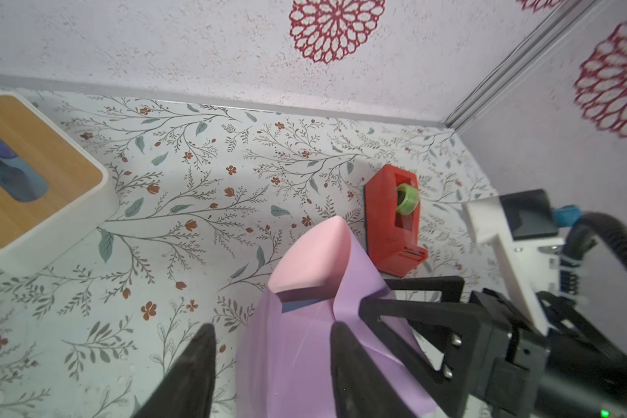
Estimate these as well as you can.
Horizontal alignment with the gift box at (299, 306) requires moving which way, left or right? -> right
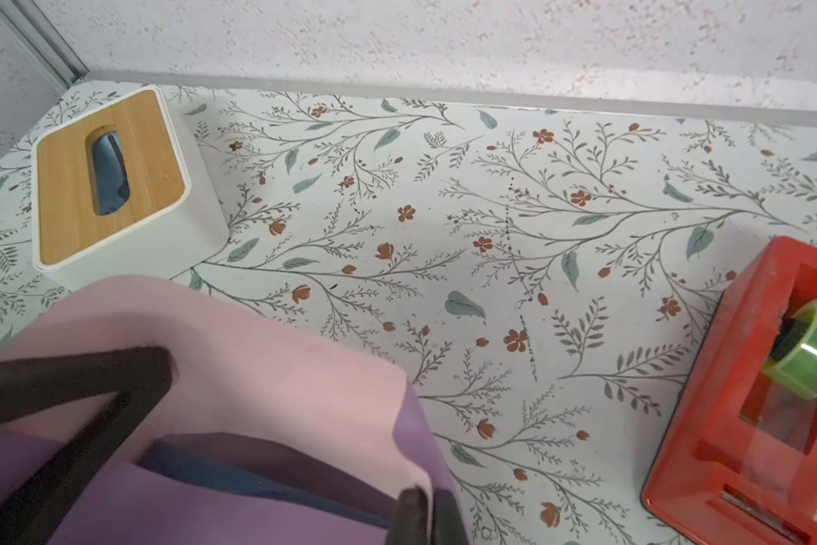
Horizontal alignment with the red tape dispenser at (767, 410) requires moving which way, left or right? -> right
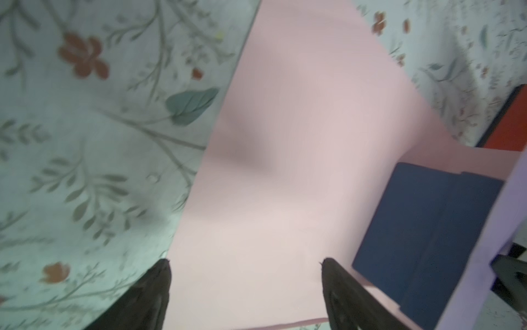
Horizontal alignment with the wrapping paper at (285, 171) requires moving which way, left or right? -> right
